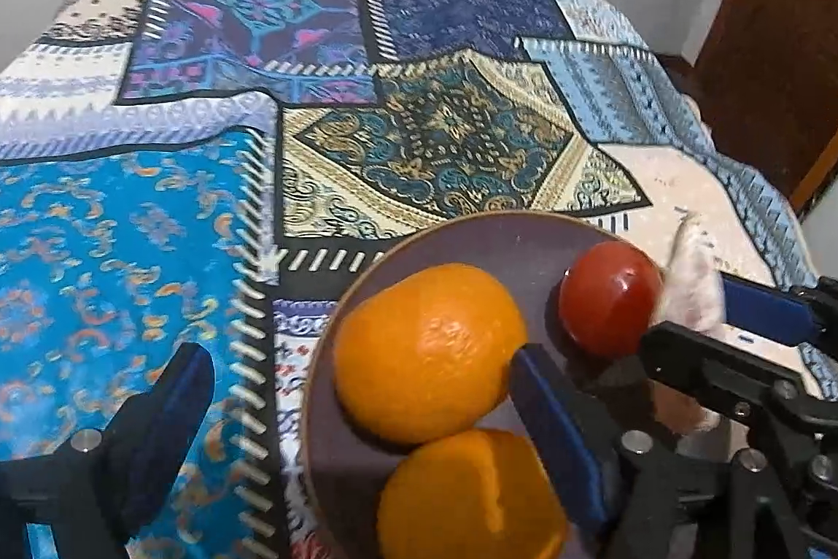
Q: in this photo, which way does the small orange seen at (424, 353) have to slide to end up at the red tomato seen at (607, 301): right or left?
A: Right.
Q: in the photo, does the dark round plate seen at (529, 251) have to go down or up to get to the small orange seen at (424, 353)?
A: Down.
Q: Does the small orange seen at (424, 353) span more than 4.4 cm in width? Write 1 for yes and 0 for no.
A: 1
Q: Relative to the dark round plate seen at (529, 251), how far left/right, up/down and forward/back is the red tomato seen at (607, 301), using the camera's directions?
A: 1.9 cm right, 1.8 cm down and 4.2 cm back.
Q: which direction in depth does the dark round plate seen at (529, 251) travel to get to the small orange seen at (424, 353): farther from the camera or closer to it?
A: Closer.
